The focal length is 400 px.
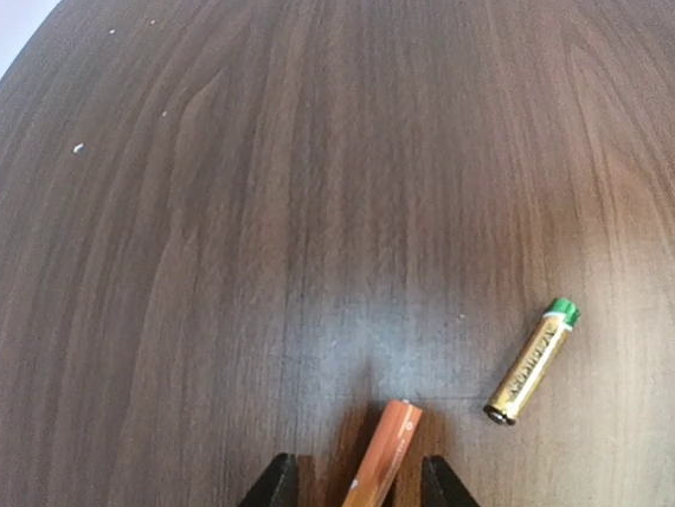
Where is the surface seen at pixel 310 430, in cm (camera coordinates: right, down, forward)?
(-0.8, 5.4, 11.3)

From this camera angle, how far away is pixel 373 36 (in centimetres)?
18.1

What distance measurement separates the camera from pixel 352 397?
0.381ft

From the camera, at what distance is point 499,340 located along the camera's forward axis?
0.385 ft

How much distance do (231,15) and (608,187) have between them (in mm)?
219

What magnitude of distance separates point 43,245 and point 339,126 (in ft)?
0.487

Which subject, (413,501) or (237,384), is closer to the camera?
(413,501)

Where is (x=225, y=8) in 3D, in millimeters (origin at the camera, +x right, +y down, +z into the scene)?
(-70, -152, 210)

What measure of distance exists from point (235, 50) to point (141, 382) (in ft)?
0.544

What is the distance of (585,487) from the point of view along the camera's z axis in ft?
0.308

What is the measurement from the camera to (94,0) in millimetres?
259

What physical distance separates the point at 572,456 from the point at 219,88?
8.26 inches

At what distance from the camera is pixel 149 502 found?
0.107 metres

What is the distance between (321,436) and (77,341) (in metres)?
0.103

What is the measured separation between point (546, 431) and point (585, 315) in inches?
1.64

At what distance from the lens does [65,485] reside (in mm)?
111

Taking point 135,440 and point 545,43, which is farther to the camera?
point 545,43

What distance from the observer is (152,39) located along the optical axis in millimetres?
208

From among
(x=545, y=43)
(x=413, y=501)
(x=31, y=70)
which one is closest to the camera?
(x=413, y=501)

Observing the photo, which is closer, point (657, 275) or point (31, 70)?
point (657, 275)

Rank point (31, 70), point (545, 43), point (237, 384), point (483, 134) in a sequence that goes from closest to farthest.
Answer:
point (237, 384)
point (483, 134)
point (545, 43)
point (31, 70)

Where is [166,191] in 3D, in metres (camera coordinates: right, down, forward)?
(-0.072, -0.026, 0.156)

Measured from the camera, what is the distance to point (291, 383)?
120mm
